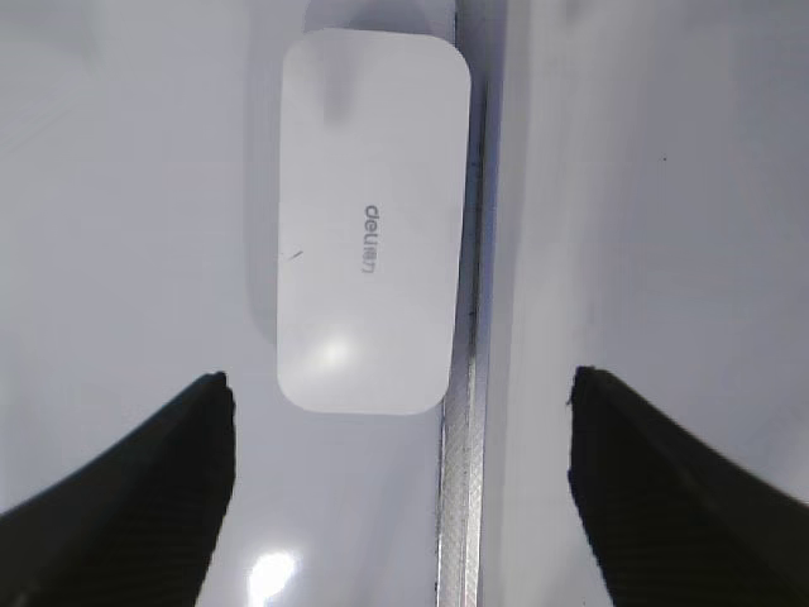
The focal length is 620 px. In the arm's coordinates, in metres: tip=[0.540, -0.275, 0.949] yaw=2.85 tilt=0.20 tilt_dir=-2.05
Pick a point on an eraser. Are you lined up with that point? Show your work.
Eraser: at (397, 377)
Where the gripper would land: (386, 294)
Offset right in the picture: about 0.004 m
Offset up in the picture: about -0.029 m
Picture right, in the arm's axes = (cos(yaw), sin(yaw)) = (cos(2.85), sin(2.85)) = (-0.958, 0.287)
Picture up, in the arm's axes = (-sin(yaw), cos(yaw)) = (-0.287, -0.958)
Move = offset right * picture right + offset up * picture up = 0.004 * (-0.958, 0.287) + (-0.029) * (-0.287, -0.958) = (0.004, 0.029) m
New position = tip + move = (0.540, -0.275) + (0.004, 0.029) = (0.544, -0.246) m
Length of the move = sqrt(0.004^2 + 0.029^2) = 0.029 m
Lined up (within 0.02 m)? 0.029 >= 0.02, so no
